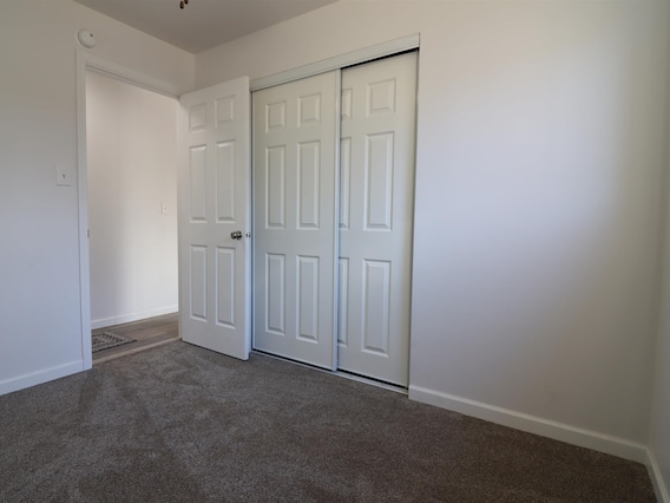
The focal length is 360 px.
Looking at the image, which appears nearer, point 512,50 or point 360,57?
point 512,50

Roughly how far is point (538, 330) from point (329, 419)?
1.11 metres

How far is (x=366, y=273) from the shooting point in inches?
91.4

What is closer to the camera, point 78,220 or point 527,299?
point 527,299

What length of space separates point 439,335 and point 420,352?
0.50 ft

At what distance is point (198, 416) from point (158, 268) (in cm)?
257

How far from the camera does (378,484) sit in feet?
4.57

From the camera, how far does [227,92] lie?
2651 millimetres

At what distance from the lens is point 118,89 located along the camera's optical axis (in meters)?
3.48

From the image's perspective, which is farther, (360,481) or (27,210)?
(27,210)

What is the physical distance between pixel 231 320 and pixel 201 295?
15.4 inches

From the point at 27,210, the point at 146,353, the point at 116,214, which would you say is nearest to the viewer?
the point at 27,210

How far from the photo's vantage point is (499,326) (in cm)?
186

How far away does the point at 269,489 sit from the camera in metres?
1.35

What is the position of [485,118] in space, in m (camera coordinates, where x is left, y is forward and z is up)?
(-0.75, 1.84, 0.66)

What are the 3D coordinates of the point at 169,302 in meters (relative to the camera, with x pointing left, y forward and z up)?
(1.90, 4.11, -0.59)

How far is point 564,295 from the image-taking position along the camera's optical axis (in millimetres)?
1703

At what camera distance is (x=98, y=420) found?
1788mm

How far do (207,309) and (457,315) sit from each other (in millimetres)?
1911

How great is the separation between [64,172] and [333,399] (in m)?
2.19

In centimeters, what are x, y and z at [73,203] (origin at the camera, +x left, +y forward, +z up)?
(171, 233, 31)

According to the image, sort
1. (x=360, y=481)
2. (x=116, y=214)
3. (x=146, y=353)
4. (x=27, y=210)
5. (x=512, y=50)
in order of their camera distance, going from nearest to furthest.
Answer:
(x=360, y=481) → (x=512, y=50) → (x=27, y=210) → (x=146, y=353) → (x=116, y=214)

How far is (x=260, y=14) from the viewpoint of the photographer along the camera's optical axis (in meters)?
2.41
